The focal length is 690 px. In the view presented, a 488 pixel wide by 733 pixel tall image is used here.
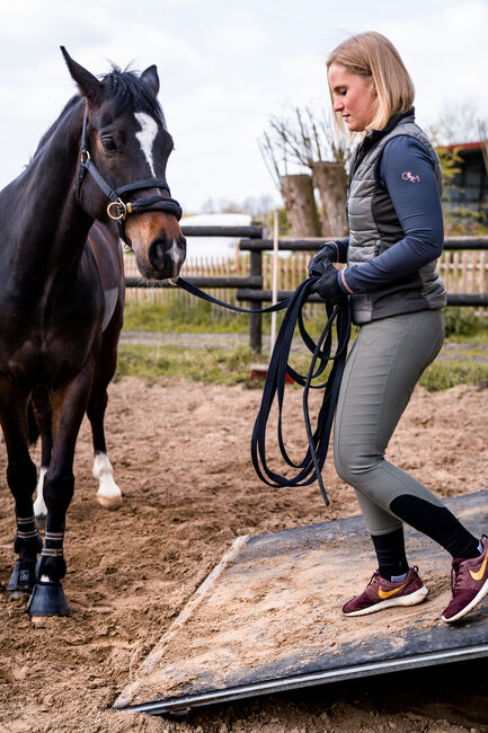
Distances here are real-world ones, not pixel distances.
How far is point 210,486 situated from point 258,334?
3.92 meters

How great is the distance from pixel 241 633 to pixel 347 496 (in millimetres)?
2001

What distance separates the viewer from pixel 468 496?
3.47 metres

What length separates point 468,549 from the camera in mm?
2102

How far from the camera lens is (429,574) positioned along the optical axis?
255cm

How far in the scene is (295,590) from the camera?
2.73 metres

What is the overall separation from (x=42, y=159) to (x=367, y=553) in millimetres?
2190

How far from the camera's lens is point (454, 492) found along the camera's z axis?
425 centimetres

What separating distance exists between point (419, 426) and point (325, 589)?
3122mm

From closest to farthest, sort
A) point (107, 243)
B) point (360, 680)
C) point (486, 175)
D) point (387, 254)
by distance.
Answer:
point (387, 254) < point (360, 680) < point (107, 243) < point (486, 175)

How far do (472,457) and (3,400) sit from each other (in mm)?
3293

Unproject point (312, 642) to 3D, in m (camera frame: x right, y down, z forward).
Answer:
(0.22, 0.89, 2.22)

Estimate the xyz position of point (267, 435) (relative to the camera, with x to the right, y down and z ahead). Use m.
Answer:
(0.19, 0.55, 5.50)

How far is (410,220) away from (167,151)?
3.63 feet

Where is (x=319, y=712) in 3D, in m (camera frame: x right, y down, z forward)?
(0.23, 1.07, 2.13)

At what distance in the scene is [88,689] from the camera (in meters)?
2.26

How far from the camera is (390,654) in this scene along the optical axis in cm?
196

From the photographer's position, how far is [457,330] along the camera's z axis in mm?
10398

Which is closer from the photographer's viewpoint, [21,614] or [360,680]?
[360,680]

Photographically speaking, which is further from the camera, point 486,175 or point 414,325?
point 486,175

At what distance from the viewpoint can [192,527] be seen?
3779mm

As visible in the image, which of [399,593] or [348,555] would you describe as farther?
[348,555]

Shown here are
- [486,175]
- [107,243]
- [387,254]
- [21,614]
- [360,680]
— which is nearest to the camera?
[387,254]
